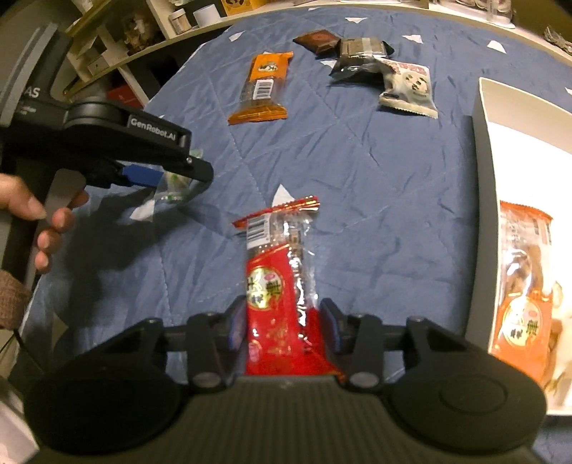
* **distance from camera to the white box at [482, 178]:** 17 cm
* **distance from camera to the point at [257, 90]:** 25 cm
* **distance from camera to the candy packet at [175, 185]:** 24 cm
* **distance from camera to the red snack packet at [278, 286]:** 14 cm
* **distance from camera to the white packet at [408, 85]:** 21 cm
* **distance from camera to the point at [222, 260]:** 20 cm
